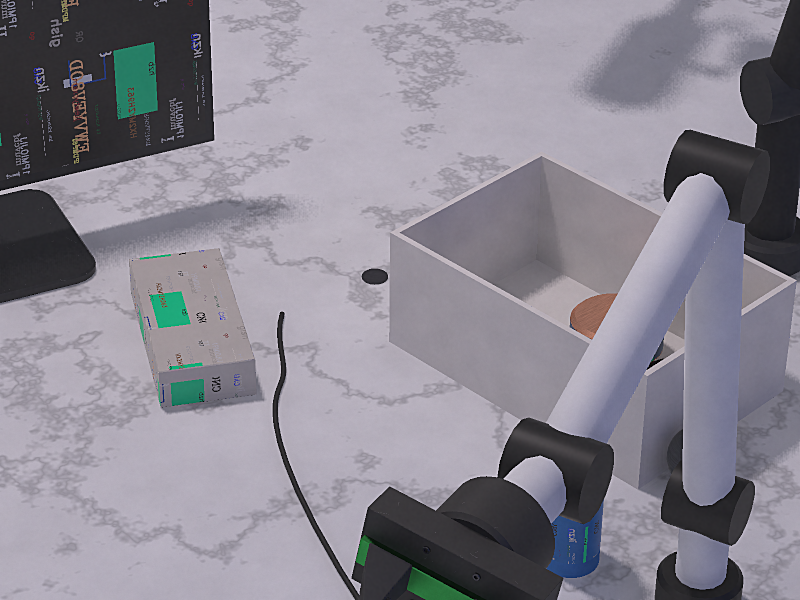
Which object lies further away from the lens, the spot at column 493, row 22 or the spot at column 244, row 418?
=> spot at column 493, row 22
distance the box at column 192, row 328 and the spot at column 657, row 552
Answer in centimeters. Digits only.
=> 48
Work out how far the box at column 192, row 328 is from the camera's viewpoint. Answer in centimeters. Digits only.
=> 219
